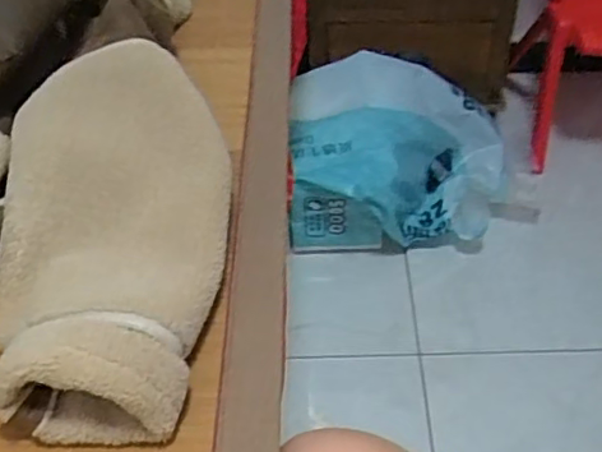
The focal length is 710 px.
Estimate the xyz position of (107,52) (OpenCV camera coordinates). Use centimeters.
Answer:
(-18.2, -16.3, 68.2)

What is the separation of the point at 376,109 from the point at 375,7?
0.181 metres

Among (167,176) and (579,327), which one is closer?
(167,176)

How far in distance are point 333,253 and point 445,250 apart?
0.204 m

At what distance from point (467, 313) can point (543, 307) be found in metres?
0.138

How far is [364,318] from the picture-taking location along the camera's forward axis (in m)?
1.184

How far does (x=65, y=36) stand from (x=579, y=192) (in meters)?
1.036

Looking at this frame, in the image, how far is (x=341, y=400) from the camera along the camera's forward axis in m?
1.085

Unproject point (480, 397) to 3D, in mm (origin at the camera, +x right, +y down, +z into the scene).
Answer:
(278, 266, 1093)

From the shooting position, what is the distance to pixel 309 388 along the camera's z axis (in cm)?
109.1

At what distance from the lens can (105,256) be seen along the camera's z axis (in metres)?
0.593

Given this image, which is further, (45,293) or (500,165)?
(500,165)

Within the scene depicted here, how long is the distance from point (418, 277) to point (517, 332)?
18.7cm

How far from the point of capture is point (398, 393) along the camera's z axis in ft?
3.565

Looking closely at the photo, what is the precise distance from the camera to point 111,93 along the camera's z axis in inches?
25.93

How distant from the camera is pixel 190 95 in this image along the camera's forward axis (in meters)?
0.672

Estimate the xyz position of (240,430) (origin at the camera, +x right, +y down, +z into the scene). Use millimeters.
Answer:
(-43, 146, 513)

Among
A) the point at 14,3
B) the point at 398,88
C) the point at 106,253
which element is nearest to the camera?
the point at 106,253

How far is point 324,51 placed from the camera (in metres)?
1.366

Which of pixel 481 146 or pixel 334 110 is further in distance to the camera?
pixel 481 146

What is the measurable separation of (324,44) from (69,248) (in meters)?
0.861

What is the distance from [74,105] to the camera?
64.6cm

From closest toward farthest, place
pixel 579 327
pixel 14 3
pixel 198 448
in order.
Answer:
pixel 198 448 → pixel 14 3 → pixel 579 327
